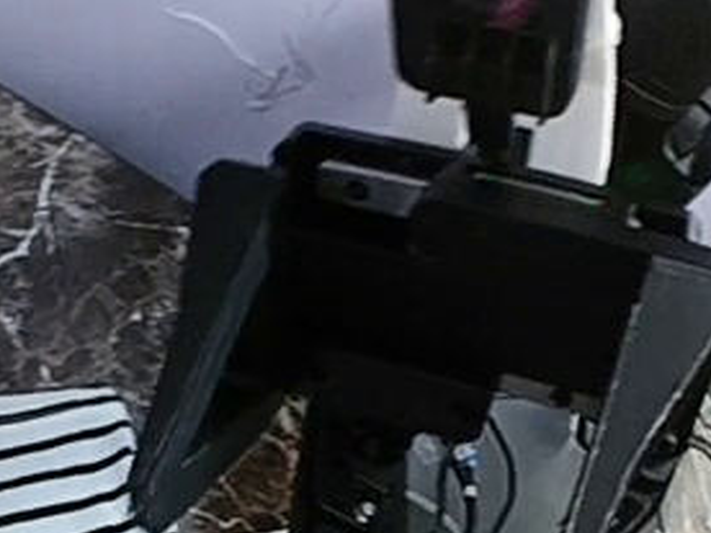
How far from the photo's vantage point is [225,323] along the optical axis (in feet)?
0.560

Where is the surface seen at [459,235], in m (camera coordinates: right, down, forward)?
(0.023, -0.007, 0.193)

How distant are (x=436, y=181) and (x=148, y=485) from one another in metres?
0.093

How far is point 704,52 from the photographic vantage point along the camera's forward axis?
0.230m

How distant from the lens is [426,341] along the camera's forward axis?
0.704ft

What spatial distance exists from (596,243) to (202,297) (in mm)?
82

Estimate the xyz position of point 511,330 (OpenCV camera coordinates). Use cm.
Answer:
(3.6, 1.5, 20.5)

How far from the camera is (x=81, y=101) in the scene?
2.314 feet

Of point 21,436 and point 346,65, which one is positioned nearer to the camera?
point 21,436

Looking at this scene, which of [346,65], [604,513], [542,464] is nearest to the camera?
[604,513]

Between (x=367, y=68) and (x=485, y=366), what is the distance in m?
0.509

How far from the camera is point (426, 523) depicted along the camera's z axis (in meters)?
0.574

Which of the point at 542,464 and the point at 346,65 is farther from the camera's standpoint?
the point at 542,464

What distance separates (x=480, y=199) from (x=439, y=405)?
5.6 cm

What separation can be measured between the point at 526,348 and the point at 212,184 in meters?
0.082

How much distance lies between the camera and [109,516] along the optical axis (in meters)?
0.421

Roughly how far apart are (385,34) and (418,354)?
19.64 inches

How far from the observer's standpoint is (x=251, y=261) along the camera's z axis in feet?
0.589

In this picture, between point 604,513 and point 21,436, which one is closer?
point 604,513

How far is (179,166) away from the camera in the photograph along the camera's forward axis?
28.85 inches

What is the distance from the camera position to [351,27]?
67.2cm

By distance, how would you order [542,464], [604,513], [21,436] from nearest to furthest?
[604,513] → [21,436] → [542,464]

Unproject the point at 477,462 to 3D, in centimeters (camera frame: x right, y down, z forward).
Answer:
(9.5, 15.0, 66.8)
